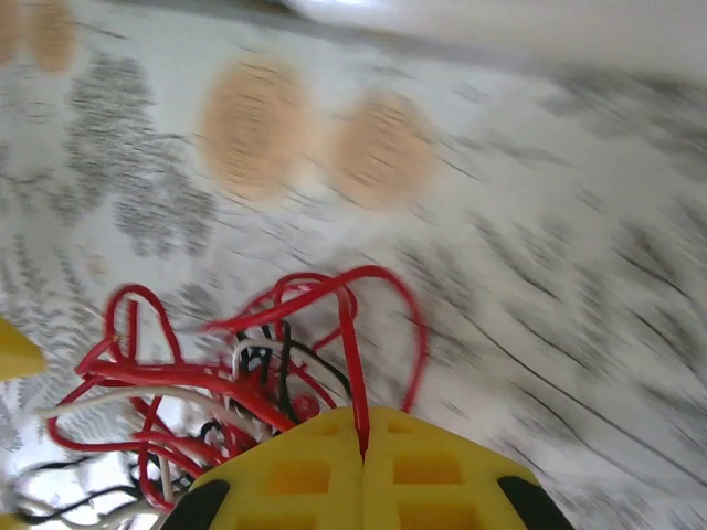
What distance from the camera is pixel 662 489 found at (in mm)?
93

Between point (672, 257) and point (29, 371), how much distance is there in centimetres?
19.8

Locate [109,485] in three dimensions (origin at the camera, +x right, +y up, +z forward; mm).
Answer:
(-109, -97, 187)

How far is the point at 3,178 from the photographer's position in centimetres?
19.3

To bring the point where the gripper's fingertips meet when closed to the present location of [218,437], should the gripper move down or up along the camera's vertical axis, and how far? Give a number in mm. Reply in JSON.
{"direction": "down", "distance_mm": 24}

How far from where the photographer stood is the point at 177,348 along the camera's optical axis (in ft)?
0.506

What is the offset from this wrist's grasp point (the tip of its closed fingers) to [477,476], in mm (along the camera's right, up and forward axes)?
(17, 4, -30)

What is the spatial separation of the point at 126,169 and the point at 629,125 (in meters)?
0.156

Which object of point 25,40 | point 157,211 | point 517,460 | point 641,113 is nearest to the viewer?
point 641,113

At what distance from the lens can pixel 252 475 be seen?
0.065 metres

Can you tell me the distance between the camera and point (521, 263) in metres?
0.100

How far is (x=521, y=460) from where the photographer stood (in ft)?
0.346

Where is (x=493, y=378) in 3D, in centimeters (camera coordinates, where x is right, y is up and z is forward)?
(3.4, -2.8, 10.6)

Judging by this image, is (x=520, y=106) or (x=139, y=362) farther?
(x=139, y=362)

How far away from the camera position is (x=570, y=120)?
91 mm

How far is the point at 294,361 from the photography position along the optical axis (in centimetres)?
13.0

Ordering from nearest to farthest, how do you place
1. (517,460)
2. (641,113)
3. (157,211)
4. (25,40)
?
1. (641,113)
2. (517,460)
3. (157,211)
4. (25,40)

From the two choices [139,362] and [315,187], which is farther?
[139,362]

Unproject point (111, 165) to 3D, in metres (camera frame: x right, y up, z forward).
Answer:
(-0.091, 0.037, 0.159)

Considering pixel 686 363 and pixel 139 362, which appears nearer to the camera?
pixel 686 363

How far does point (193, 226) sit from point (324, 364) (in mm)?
64

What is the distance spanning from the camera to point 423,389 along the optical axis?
0.377 feet

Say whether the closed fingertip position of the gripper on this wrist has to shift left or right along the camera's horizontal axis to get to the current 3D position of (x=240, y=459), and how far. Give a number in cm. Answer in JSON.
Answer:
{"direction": "left", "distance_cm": 2.0}

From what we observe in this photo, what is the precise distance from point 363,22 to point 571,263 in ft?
0.255

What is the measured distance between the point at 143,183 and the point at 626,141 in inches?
5.78

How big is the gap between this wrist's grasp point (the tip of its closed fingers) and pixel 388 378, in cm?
2.7
